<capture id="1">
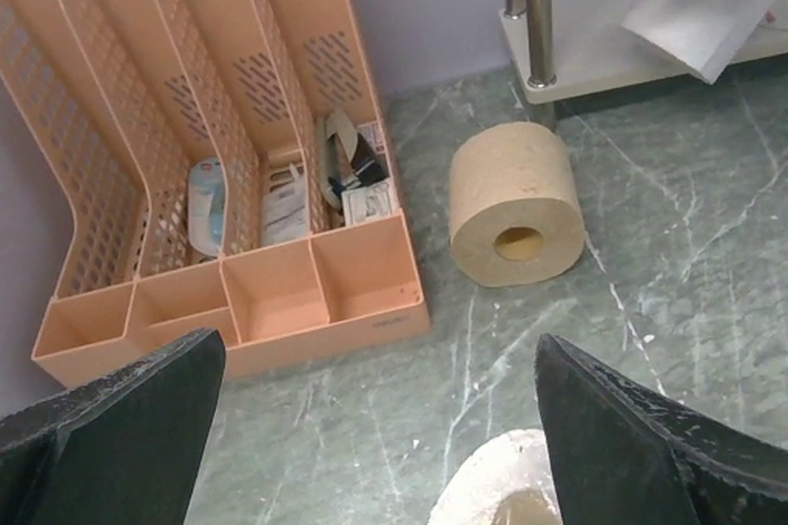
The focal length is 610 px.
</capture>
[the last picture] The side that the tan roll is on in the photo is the right.
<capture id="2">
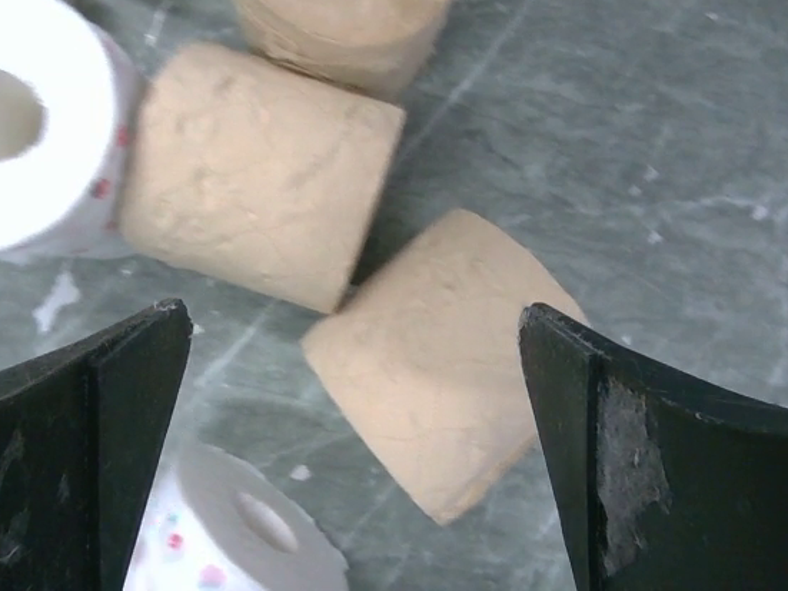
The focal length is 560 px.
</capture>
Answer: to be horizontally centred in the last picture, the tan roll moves right.
